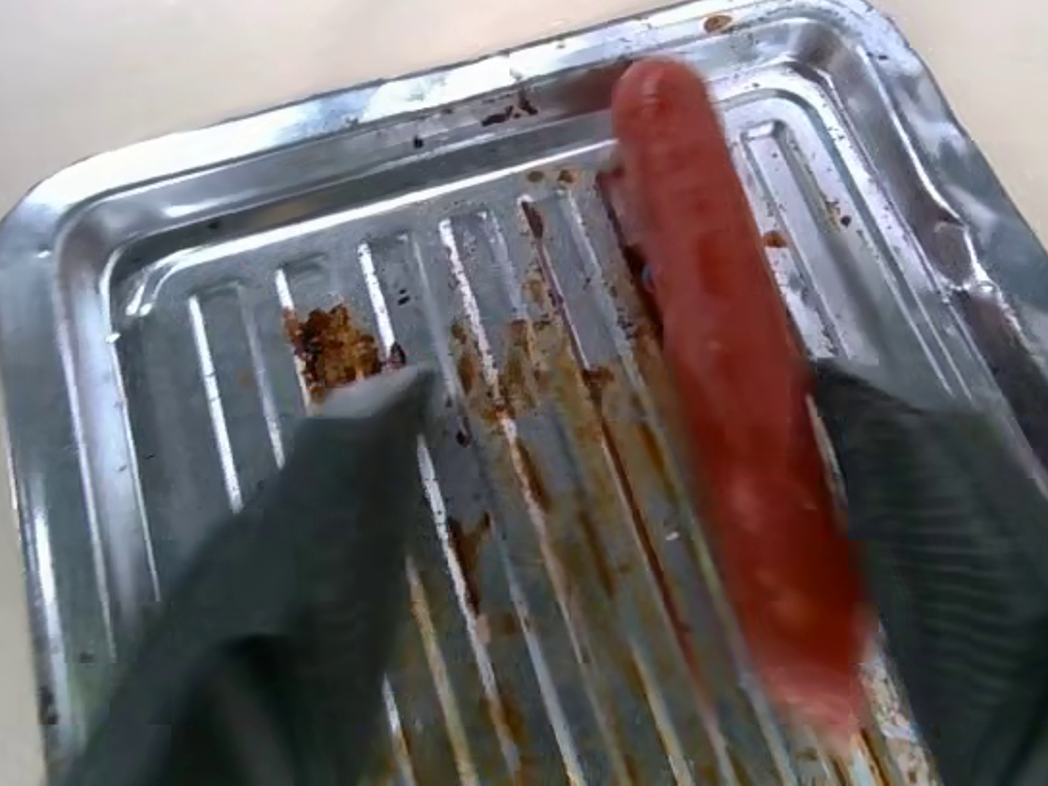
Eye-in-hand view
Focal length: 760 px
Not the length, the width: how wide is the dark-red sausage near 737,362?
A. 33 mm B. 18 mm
B. 18 mm
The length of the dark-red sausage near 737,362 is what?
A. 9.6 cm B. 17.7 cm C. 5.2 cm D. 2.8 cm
A. 9.6 cm
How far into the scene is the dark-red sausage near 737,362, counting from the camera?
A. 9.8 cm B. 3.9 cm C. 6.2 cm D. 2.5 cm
A. 9.8 cm
